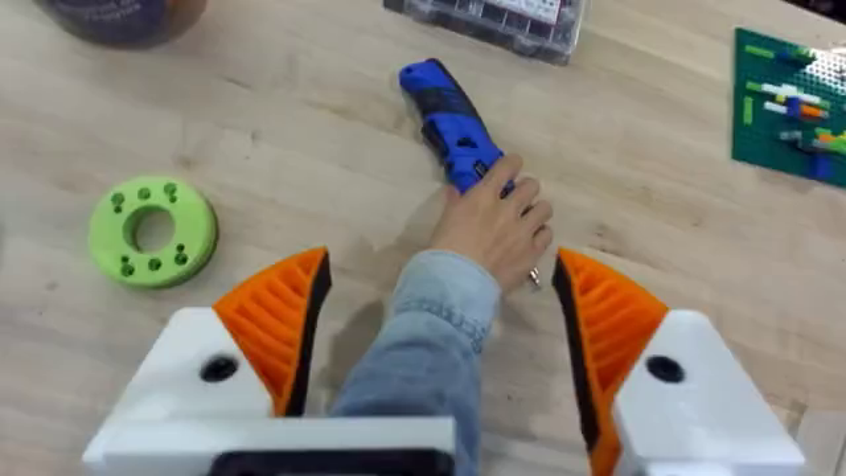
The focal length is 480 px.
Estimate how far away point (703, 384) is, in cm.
11.5
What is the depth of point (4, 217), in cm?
38.2
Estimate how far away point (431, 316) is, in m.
0.305
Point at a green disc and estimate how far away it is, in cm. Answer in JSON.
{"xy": [160, 269], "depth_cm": 38.4}
